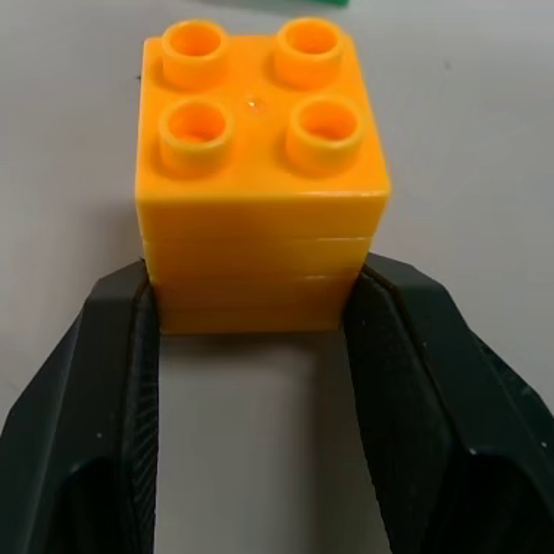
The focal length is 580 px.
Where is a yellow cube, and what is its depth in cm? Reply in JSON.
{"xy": [259, 172], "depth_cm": 7.6}
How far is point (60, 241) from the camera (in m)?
0.103
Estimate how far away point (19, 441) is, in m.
0.064
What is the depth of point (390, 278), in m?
0.084
